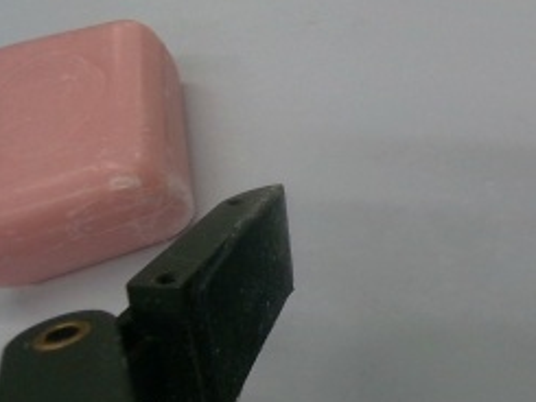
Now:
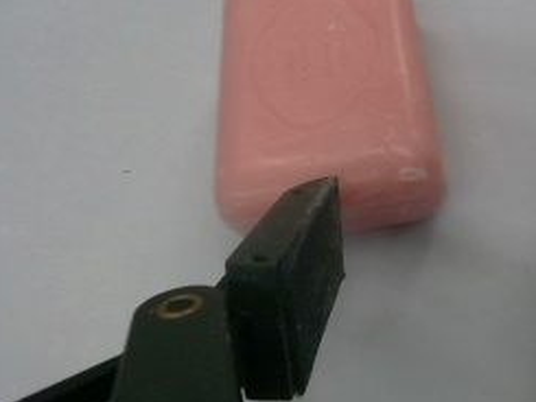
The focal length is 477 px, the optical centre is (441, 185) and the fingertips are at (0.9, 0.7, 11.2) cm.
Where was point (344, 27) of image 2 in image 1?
[77, 76]
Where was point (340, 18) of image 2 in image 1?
[75, 70]
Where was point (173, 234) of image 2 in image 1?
out of view
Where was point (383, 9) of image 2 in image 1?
[120, 58]
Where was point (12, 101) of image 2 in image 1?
out of view
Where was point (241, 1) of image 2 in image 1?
out of view
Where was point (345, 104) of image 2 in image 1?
[65, 135]
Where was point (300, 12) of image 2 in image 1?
[38, 70]
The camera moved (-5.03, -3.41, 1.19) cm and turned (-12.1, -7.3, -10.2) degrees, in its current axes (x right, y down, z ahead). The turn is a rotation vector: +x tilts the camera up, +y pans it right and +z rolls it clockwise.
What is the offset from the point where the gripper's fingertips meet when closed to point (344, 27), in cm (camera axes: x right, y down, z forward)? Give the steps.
In image 1: (77, 76)
Lens distortion: small
Corrected for the turn = (77, 76) rotated by (12.1, 7.3, 10.2) degrees = (172, -82)
Parallax in x = 172 − 344 = -172 px
Pixels from centre = 172 − 441 = -269 px
Depth = (focal length × move right − pixels from centre × move ahead) ÷ parallax = (477 × (-5.03) − (-269) × 1.19) ÷ (-172) = (-2399.31 − (-320.11)) ÷ (-172) = -2079.2 ÷ (-172) = 12.1 cm
Right of the camera = (x − centre x) × depth ÷ focal length = (344 − 441) × 12.1 ÷ 477 = -2.5 cm
Down from the camera = (y − centre y) × depth ÷ focal length = (27 − 185) × 12.1 ÷ 477 = -4.0 cm
Offset = (right, down, depth) − fingertips = (-2.5, -4.0, 12.1) − (0.9, 0.7, 11.2) = (-3.4, -4.7, 0.9) cm
Is that point where the fingertips would close? no
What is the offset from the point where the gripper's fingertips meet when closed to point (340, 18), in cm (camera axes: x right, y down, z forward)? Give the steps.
In image 1: (75, 70)
Lens distortion: small
Corrected for the turn = (75, 70) rotated by (12.1, 7.3, 10.2) degrees = (171, -89)
Parallax in x = 171 − 340 = -169 px
Pixels from centre = 171 − 441 = -270 px
Depth = (focal length × move right − pixels from centre × move ahead) ÷ parallax = (477 × (-5.03) − (-270) × 1.19) ÷ (-169) = (-2399.31 − (-321.3)) ÷ (-169) = -2078.01 ÷ (-169) = 12.3 cm
Right of the camera = (x − centre x) × depth ÷ focal length = (340 − 441) × 12.3 ÷ 477 = -2.6 cm
Down from the camera = (y − centre y) × depth ÷ focal length = (18 − 185) × 12.3 ÷ 477 = -4.3 cm
Offset = (right, down, depth) − fingertips = (-2.6, -4.3, 12.3) − (0.9, 0.7, 11.2) = (-3.5, -5.0, 1.1) cm
Is that point where the fingertips would close? no
